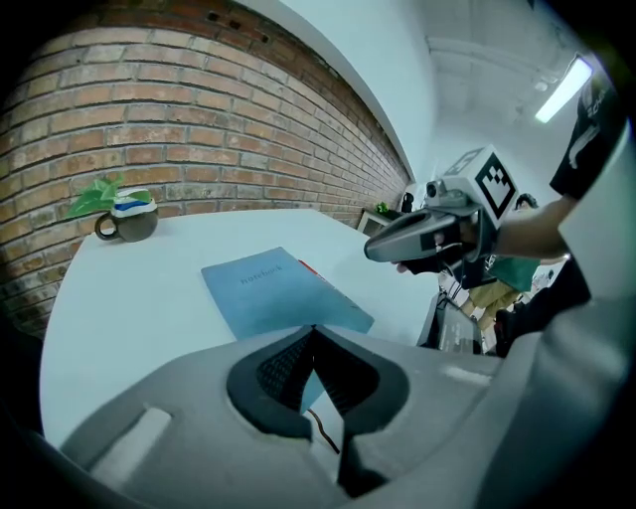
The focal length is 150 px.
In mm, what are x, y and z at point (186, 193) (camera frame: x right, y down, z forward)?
(-410, -186, 378)

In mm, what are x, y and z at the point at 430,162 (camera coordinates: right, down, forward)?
(2230, -1703, 2198)

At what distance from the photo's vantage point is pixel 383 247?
154mm

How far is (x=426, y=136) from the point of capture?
1525 mm

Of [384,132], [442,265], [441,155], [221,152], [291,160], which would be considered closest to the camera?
[442,265]

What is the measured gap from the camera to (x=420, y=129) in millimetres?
1262

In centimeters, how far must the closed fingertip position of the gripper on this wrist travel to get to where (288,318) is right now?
7.5

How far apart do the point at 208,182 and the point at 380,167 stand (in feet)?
4.734

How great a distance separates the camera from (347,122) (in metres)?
0.708

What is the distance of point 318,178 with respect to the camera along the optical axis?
0.790 m

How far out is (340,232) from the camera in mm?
516

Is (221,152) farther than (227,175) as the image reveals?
No

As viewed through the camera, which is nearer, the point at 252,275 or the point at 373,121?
the point at 252,275

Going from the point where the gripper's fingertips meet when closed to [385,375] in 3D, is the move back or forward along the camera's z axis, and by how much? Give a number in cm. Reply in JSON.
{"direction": "back", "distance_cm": 6.4}

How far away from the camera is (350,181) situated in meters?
1.031

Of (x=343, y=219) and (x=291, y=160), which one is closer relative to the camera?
(x=291, y=160)

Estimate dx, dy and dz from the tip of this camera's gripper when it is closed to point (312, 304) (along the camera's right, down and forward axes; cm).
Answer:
(-1.0, 1.9, 8.7)

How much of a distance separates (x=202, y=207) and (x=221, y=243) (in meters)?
0.295

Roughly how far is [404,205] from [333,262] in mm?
2583

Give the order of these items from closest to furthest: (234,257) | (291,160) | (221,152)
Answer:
(234,257)
(221,152)
(291,160)

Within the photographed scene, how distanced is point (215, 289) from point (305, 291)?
0.404 feet

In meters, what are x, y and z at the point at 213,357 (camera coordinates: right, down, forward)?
(-0.048, 0.050, 0.054)

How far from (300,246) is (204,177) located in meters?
0.402

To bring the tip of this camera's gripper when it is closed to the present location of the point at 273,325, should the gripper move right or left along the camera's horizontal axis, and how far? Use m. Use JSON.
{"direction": "left", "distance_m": 0.053}

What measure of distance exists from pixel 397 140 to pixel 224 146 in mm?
1342

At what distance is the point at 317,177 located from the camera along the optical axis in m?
0.779

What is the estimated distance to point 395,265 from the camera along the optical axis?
15.65 inches
